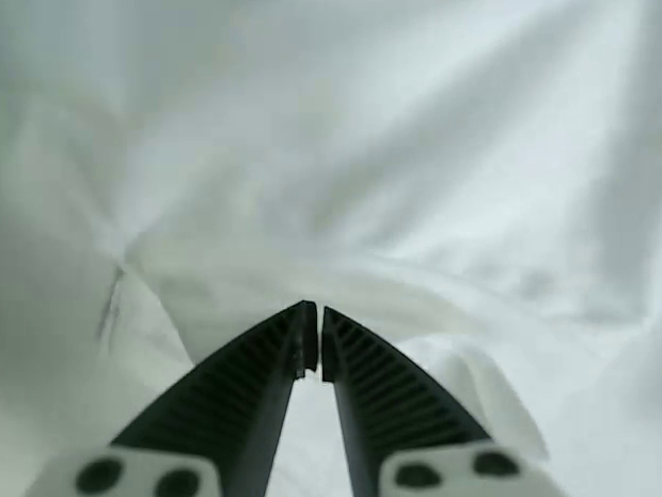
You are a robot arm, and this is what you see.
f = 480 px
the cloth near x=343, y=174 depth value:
13.9 centimeters
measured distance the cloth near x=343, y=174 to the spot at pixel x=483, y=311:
6.3 centimeters
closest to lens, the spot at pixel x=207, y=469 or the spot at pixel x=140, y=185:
The spot at pixel x=207, y=469
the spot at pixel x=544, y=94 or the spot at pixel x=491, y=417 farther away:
The spot at pixel x=491, y=417
